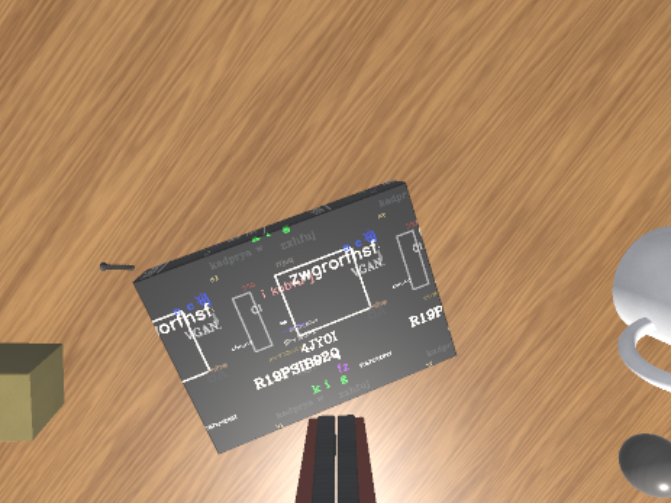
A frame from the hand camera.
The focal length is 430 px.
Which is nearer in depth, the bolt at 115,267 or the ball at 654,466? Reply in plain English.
I'd say the bolt.
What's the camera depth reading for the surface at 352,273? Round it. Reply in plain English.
It's about 24 centimeters away.
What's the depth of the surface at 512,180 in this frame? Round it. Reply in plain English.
27 centimeters, roughly.
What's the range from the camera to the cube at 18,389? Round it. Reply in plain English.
It's 21 centimeters away.
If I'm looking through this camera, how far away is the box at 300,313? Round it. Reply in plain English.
About 24 centimeters.
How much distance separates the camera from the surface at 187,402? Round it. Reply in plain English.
The surface at 187,402 sits about 27 centimeters away.
